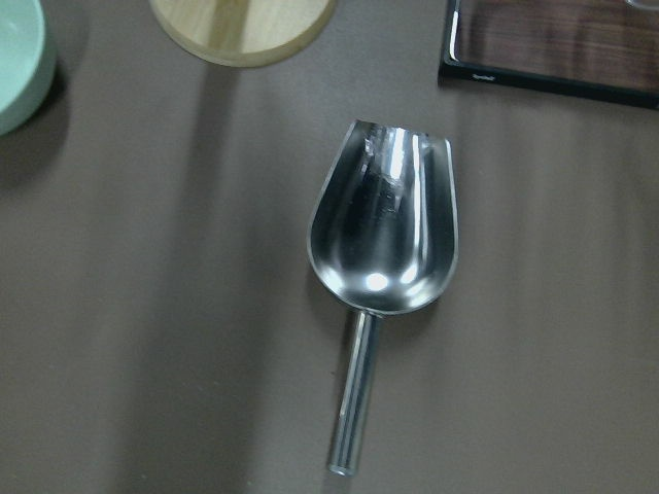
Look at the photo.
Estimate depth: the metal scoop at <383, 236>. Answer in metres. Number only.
0.319
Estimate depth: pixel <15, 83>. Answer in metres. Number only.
0.348
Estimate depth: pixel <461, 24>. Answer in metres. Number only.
0.371
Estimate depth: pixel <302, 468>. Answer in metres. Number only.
0.323
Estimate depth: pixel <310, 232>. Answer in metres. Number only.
0.305
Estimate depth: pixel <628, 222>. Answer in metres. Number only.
0.358
